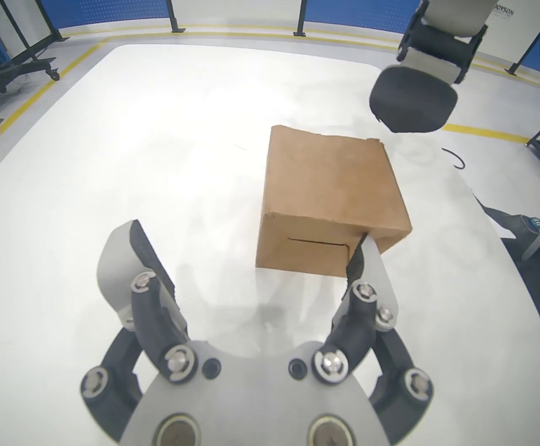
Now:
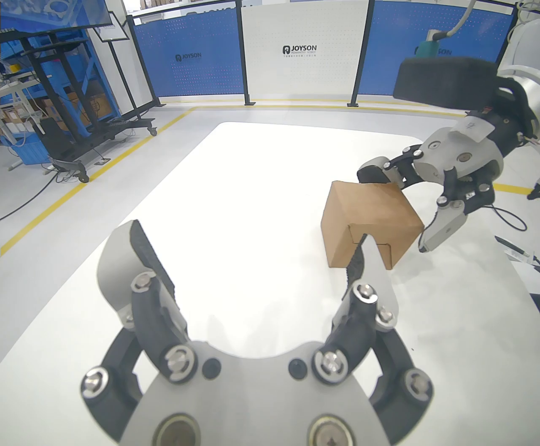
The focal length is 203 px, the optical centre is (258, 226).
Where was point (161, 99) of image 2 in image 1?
[62, 31]
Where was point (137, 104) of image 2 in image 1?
[30, 42]
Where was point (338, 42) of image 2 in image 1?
out of view
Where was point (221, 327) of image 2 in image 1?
hidden
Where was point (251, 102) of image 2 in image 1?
[180, 28]
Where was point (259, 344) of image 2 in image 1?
hidden
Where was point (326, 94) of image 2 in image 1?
[270, 19]
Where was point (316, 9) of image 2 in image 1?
out of view
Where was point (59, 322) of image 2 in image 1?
out of view
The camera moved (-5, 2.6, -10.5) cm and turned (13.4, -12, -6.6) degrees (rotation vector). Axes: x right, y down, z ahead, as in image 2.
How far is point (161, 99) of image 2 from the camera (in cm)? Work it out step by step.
In image 1: (62, 31)
Lens distortion: too large to triangulate
Depth by eye ≈ 315.6 cm
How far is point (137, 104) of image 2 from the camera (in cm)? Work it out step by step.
In image 1: (30, 42)
Lens distortion: too large to triangulate
Depth by eye ≈ 284.9 cm
